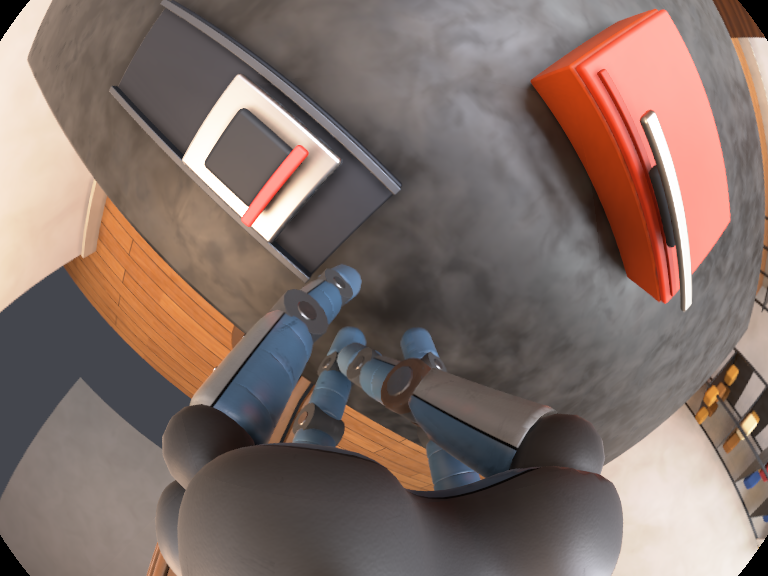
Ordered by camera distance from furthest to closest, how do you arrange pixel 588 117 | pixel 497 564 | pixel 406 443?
pixel 406 443
pixel 588 117
pixel 497 564

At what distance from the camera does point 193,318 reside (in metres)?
1.279

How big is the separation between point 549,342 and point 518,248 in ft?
0.362

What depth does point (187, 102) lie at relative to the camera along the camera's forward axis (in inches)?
5.08

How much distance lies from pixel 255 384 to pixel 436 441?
0.175 feet

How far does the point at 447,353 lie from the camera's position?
23.6cm

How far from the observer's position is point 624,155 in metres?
0.101

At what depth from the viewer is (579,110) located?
0.358ft

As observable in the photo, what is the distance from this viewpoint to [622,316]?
216mm

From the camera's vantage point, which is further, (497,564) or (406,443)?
(406,443)

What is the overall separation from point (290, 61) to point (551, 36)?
181 mm

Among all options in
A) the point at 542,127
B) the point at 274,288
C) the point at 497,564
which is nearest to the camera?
the point at 497,564

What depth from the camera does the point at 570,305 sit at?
0.689 ft

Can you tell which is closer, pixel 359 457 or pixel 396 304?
pixel 359 457

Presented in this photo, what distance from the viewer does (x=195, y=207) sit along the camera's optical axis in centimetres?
17.6

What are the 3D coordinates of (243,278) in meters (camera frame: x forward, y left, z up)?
(0.205, 0.115, 0.008)

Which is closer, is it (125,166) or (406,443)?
(125,166)

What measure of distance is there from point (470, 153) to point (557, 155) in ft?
0.221

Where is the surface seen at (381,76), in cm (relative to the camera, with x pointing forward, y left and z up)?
(13.6, 0.2, 13.1)

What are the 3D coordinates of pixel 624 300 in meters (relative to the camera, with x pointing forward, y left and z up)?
(0.206, -0.247, -0.013)

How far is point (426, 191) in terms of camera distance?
0.171 meters

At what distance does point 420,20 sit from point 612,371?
0.411 meters

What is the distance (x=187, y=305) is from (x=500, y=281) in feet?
5.130
